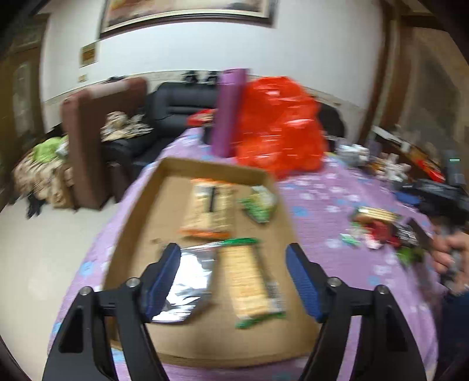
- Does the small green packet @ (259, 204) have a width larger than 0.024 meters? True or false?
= True.
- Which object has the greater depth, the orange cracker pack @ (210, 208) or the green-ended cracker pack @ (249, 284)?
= orange cracker pack
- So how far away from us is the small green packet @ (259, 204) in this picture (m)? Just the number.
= 0.28
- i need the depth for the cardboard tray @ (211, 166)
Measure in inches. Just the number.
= 13
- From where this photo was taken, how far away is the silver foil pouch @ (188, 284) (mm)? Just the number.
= 155
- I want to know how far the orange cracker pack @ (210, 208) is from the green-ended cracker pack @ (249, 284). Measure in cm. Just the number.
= 12
